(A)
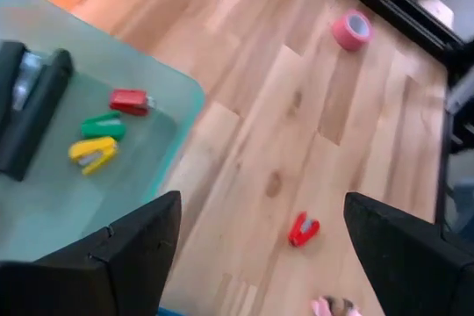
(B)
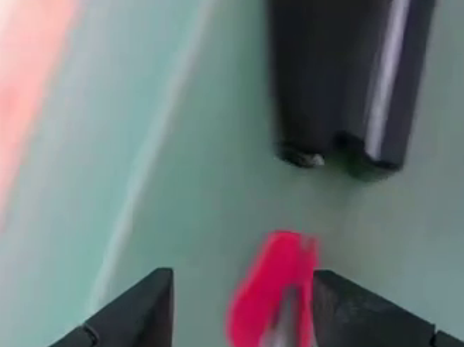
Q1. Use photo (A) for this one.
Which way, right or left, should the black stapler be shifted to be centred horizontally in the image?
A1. right

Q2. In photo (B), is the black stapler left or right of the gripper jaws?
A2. right

